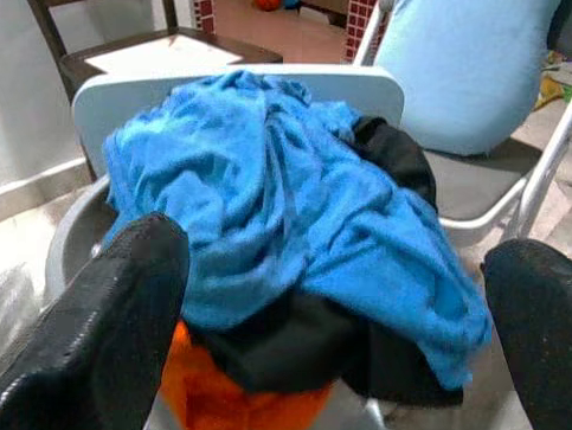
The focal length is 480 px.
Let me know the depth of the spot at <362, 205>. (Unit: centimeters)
I'd say 30.2 cm.
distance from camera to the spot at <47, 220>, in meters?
That's 1.348 m.
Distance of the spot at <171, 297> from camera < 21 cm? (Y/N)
Y
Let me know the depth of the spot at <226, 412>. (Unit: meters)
That's 0.265 m.
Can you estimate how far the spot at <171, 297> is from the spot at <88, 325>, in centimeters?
About 2.8 cm.
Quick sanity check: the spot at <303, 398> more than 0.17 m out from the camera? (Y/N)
Y
